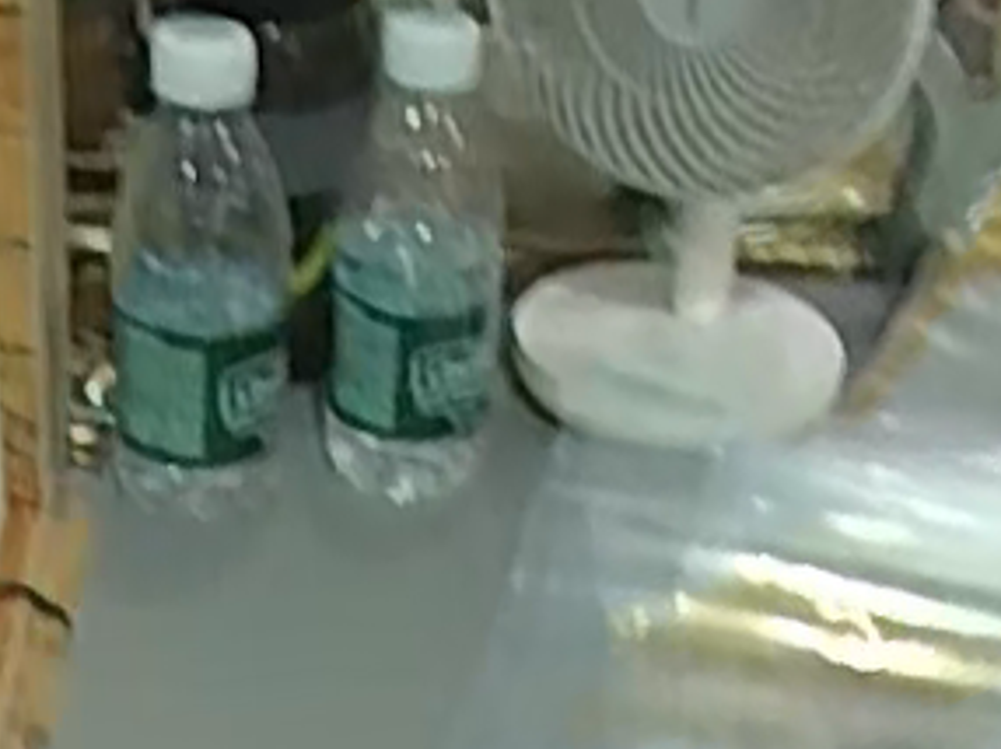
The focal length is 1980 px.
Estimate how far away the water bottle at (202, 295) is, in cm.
67.8
